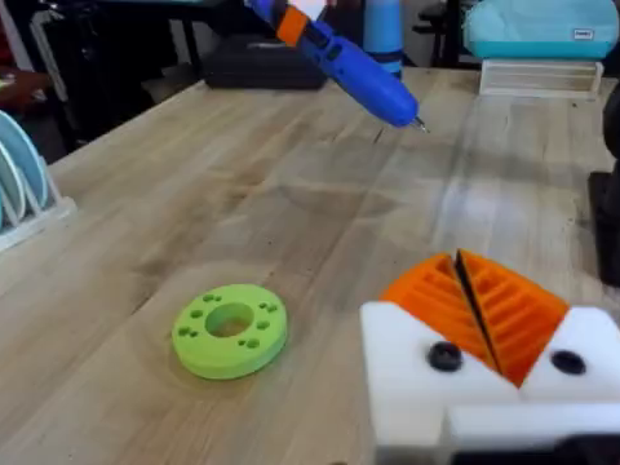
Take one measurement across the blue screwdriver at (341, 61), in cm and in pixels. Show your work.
True span ~ 4.0 cm
Opposite edges: (329, 77), (355, 45)
Span in the image = sqrt((355 - 329)**2 + (77 - 45)**2) = 41 px
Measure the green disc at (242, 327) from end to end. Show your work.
True span ~ 8.5 cm
Opposite edges: (176, 349), (285, 313)
Span in the image = sqrt((285 - 176)**2 + (349 - 313)**2) = 115 px
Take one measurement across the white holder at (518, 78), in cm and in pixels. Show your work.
True span ~ 5.7 cm
Opposite edges: (540, 97), (541, 61)
Span in the image = sqrt((541 - 540)**2 + (97 - 61)**2) = 36 px
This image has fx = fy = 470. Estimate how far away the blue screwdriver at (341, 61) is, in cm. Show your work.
Depth = focal length * true span / span in the image = 470 * 4.0 / 41 = 45.9 cm
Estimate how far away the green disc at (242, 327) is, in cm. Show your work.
Depth = focal length * true span / span in the image = 470 * 8.5 / 115 = 34.7 cm
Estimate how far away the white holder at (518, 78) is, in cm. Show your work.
Depth = focal length * true span / span in the image = 470 * 5.7 / 36 = 74.4 cm
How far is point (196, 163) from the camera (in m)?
0.64
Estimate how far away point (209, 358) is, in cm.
34.0
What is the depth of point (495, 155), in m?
0.62
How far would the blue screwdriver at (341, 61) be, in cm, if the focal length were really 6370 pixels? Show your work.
Depth = focal length * true span / span in the image = 6370 * 4.0 / 41 = 621.5 cm
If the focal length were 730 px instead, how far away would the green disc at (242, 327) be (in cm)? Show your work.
Depth = focal length * true span / span in the image = 730 * 8.5 / 115 = 54.0 cm
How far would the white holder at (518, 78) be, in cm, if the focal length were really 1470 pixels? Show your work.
Depth = focal length * true span / span in the image = 1470 * 5.7 / 36 = 232.8 cm
